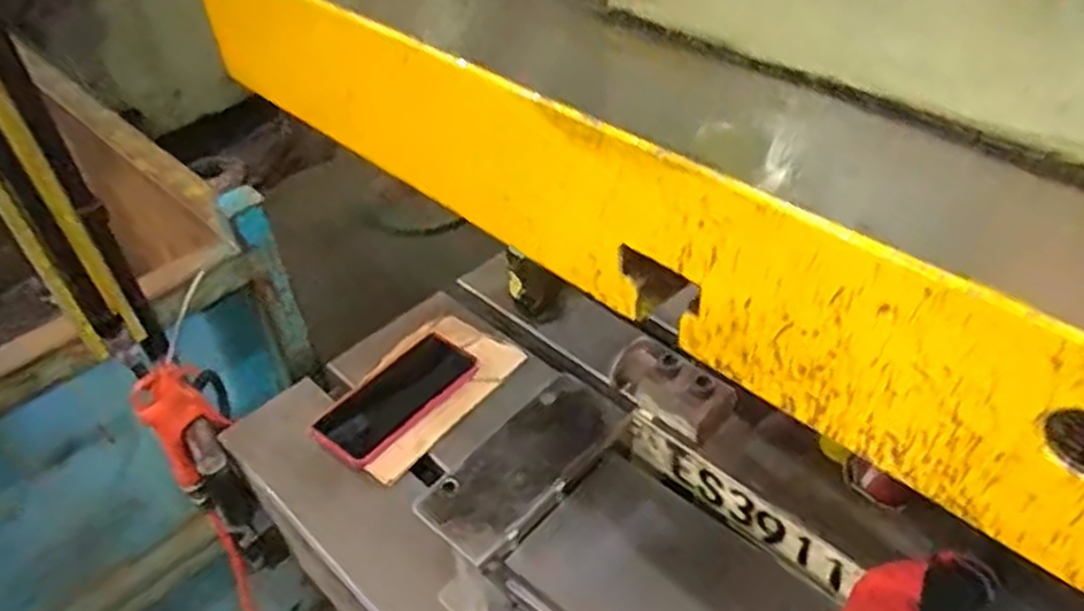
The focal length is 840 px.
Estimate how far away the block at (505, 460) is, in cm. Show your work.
Edge pixels: (444, 540), (604, 399)
Actual size parallel to the image plane ≈ 15.6 cm
Size in the image = sqrt((604 - 444)^2 + (540 - 399)^2) = 213 px
Distance = focal length * actual size / size in the image = 840 * 15.6 / 213 = 61.5 cm
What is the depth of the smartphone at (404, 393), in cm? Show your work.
Edge pixels: (331, 452), (455, 345)
Actual size parallel to the image plane ≈ 16.0 cm
Size in the image = sqrt((455 - 331)^2 + (452 - 345)^2) = 164 px
Distance = focal length * actual size / size in the image = 840 * 16.0 / 164 = 82.0 cm
